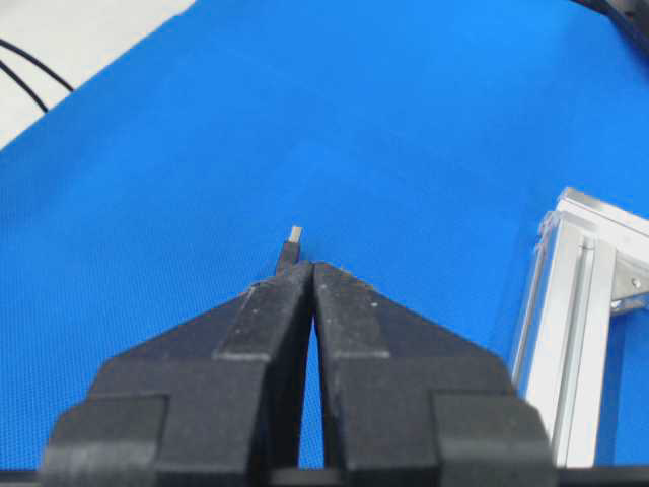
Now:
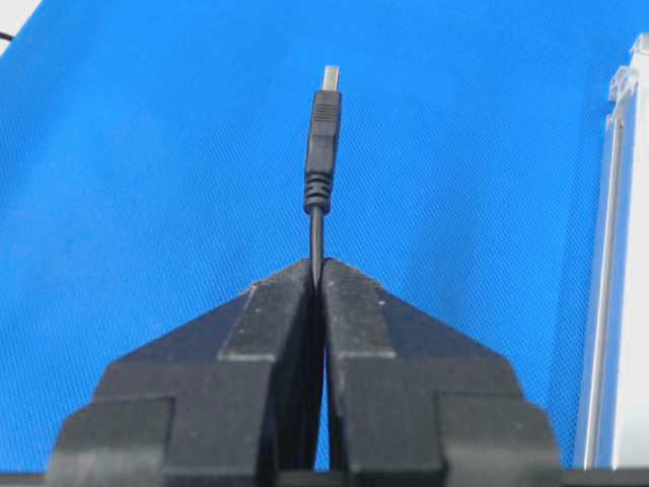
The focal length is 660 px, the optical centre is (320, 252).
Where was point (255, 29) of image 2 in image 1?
[280, 131]
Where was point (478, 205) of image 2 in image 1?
[435, 294]
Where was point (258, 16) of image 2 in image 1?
[284, 122]
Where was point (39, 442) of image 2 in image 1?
[40, 399]
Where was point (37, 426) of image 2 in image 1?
[40, 386]
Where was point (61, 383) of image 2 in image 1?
[69, 357]
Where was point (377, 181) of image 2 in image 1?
[358, 259]
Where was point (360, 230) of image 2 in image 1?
hidden
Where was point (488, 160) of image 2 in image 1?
[447, 263]
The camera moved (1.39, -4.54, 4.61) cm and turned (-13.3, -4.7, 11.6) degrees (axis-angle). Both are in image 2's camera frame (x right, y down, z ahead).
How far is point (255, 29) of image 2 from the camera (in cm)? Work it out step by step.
Match in image 1: (280, 131)
Lens distortion: small
Corrected for the turn = (280, 131) rotated by (13.3, 4.7, -11.6) degrees = (292, -30)
Disparity in y = -30 - 29 = -59 px
Pixels from centre = -30 - 252 = -282 px
Depth = (focal length · move down - pixels from centre · move ahead) / disparity = (660 · (-4.54) - (-282) · 4.61) / (-59) = (-2996.4 - (-1300.02)) / (-59) = -1696.38 / (-59) = 28.8 cm
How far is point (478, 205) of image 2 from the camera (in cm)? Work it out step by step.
Match in image 1: (435, 294)
Lens distortion: small
Corrected for the turn = (435, 294) rotated by (13.3, 4.7, -11.6) degrees = (485, 109)
Disparity in y = 109 - 205 = -96 px
Pixels from centre = 109 - 252 = -143 px
Depth = (focal length · move down - pixels from centre · move ahead) / disparity = (660 · (-4.54) - (-143) · 4.61) / (-96) = (-2996.4 - (-659.23)) / (-96) = -2337.17 / (-96) = 24.3 cm
